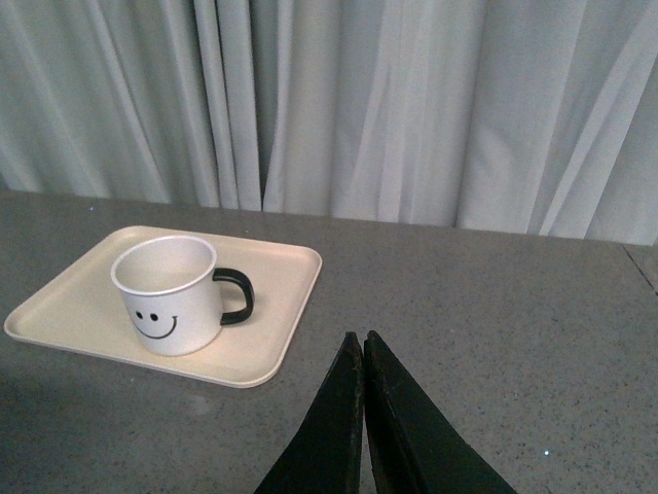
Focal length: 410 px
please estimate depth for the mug Roughly 17.3 inches.
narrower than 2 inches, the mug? No.
